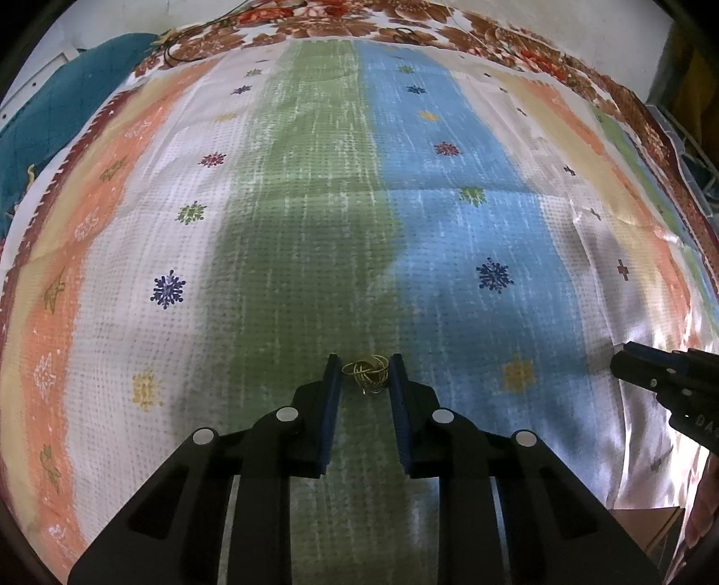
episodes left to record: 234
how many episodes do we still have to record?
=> There are 234 episodes left to record.
What is the direct line distance between point x=262, y=152 and the striped cloth @ x=314, y=224?
=> about 8.4 cm
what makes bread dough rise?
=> Gas from yeast
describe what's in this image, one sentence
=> Two black gripper jaws hold a small tangle of gold-coloured wire over a striped cloth with small printed motifs, and part of another black gripper shows at the right.
I want to know how far point x=381, y=469 is from the camera.
=> about 10.0 cm
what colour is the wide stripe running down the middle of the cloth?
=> Green
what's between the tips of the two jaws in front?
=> A small tangle of thin gold-coloured wire is between the jaw tips.
